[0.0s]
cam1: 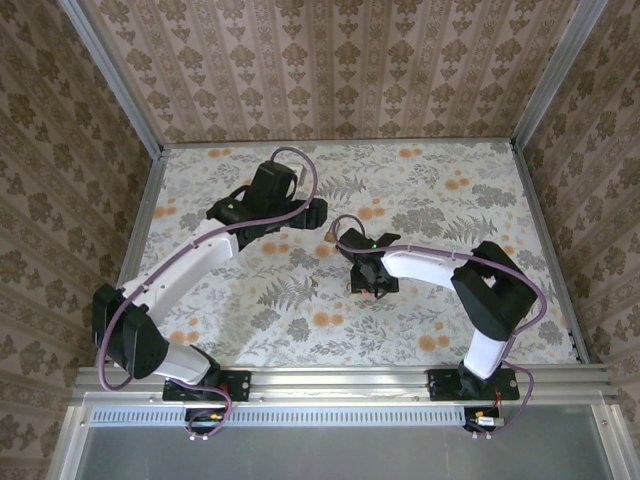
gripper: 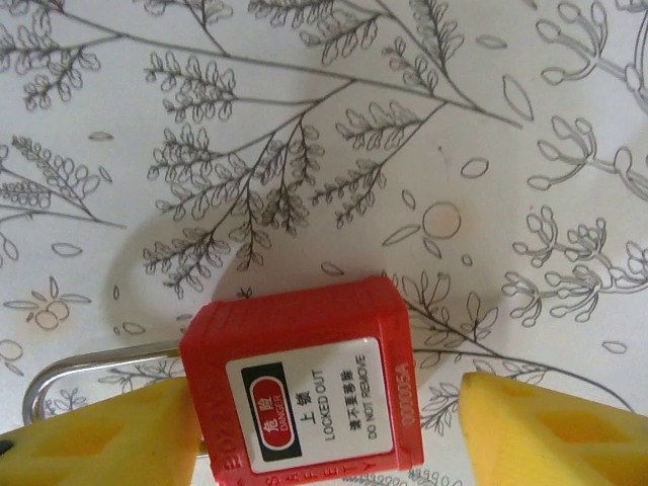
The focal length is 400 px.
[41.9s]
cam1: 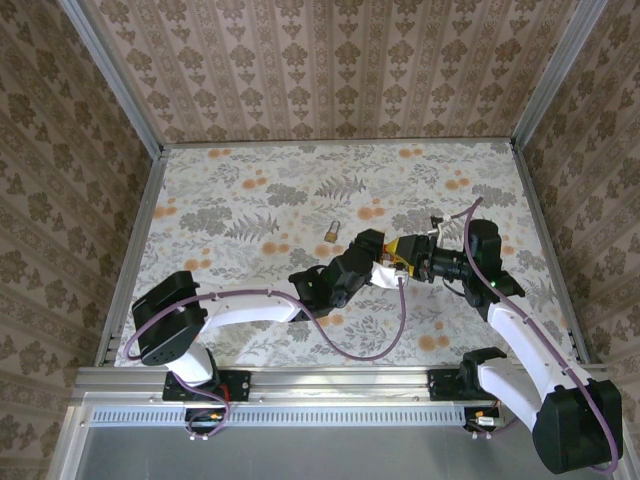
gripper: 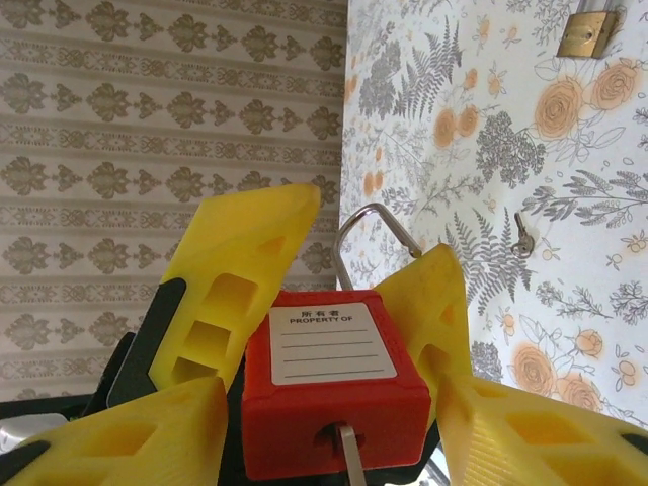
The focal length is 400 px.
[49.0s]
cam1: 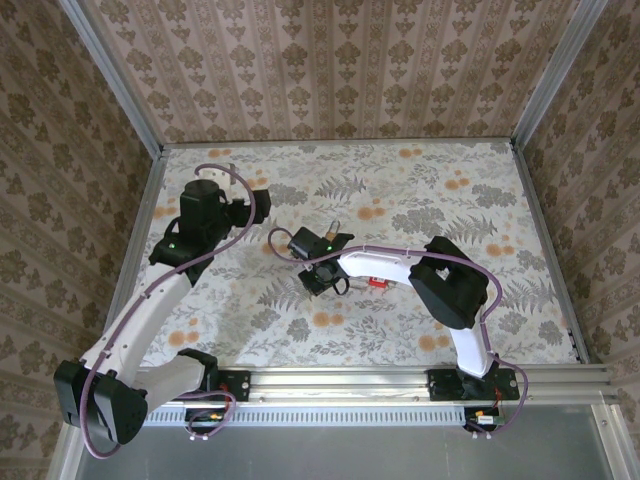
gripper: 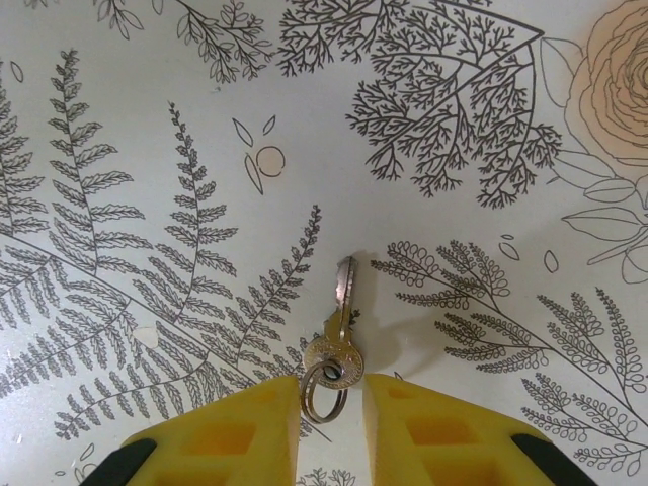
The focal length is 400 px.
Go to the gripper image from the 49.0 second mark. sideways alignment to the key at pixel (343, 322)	right: 0.003 m
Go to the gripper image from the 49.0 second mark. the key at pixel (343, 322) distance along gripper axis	0.013 m
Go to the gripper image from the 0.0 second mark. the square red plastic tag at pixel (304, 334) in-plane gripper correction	left: 0.006 m; up: 0.023 m
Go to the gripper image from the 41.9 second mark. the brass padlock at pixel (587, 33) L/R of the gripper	right
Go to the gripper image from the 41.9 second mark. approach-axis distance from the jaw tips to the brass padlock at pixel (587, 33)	0.206 m
